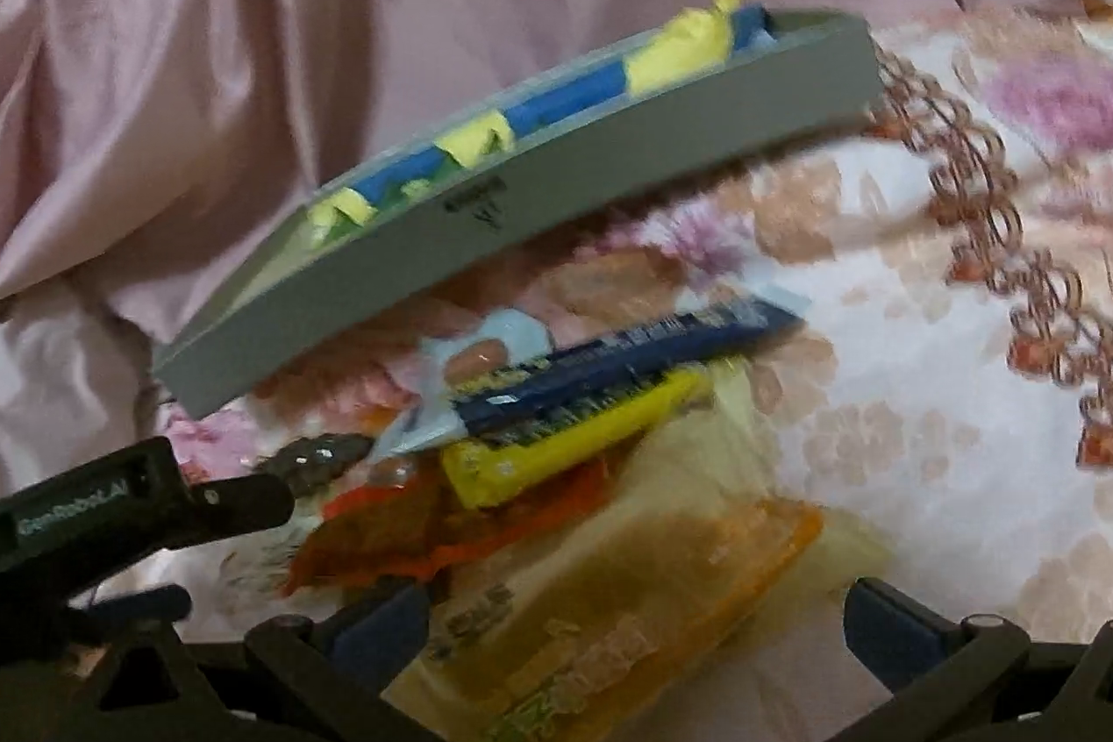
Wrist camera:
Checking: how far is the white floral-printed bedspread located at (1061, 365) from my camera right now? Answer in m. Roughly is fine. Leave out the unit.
0.20
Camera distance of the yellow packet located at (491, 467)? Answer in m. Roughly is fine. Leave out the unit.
0.21
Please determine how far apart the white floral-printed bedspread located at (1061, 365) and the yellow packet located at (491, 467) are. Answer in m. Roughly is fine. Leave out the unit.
0.20
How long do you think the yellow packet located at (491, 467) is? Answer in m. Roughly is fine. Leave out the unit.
0.10
